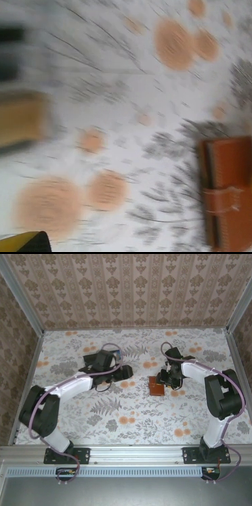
lateral move to align with the card holder at (231, 194): right: 0.07m
end effector to the card holder at (231, 194) axial: 0.12m
